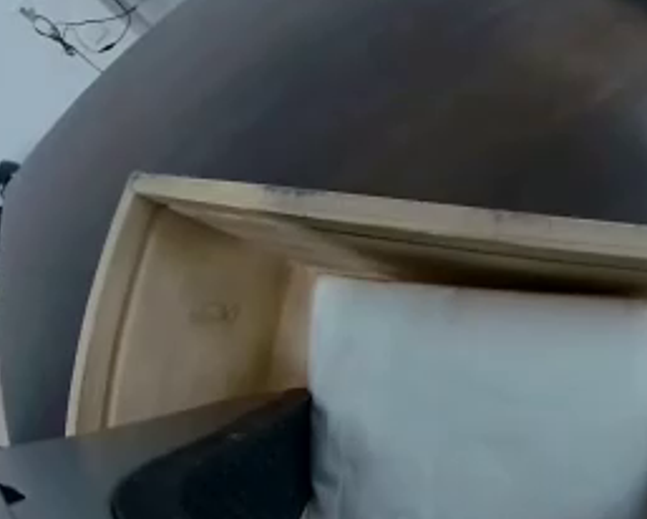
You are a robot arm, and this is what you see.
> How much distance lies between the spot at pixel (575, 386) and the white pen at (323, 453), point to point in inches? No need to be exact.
not in the image
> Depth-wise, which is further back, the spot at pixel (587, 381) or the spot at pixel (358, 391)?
spot at pixel (358, 391)
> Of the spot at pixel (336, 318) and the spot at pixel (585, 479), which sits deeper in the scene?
spot at pixel (336, 318)
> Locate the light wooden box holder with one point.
(540, 243)
